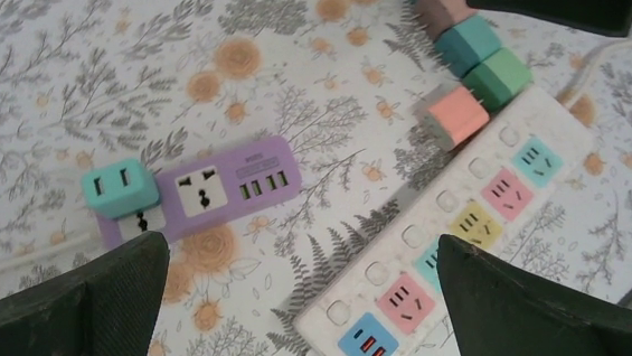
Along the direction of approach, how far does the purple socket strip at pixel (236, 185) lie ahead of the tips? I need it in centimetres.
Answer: 14.0
